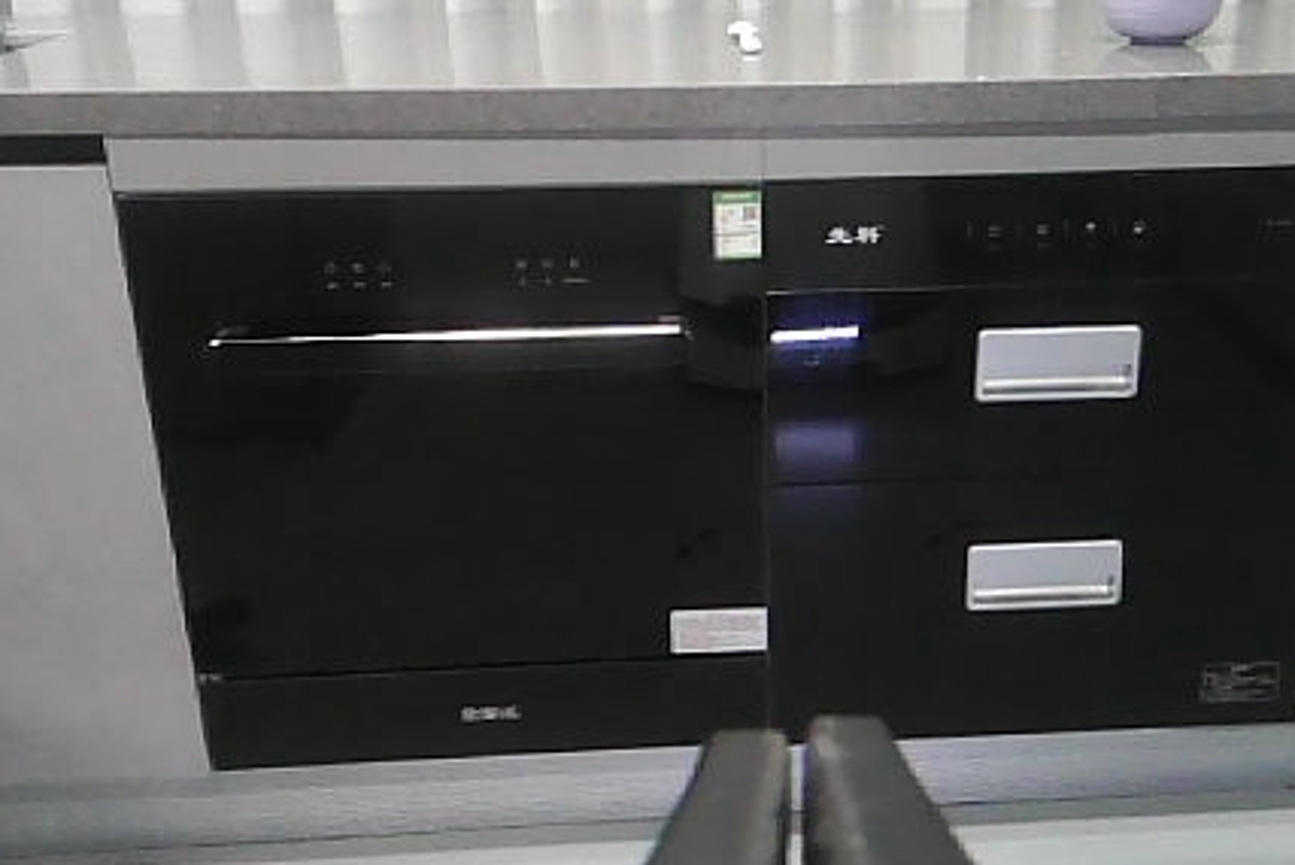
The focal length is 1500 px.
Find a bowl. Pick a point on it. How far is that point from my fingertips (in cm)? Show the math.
Where the fingertips would meet: at (789, 826), depth ~ 12.0 cm
Bowl: at (1160, 10), depth ~ 154.7 cm
Ahead = object depth - fingertip depth = 154.7 - 12.0 = 142.7 cm
Right of the fingertips ~ 38.2 cm
Down from the fingertips ~ -47.9 cm
Straight-line distance = sqrt(ahead**2 + right**2 + down**2) = sqrt(142.7**2 + 38.2**2 + (-47.9)**2) = 155.3 cm
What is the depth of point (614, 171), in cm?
139.4
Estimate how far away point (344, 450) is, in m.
1.467
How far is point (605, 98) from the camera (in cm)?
136.2
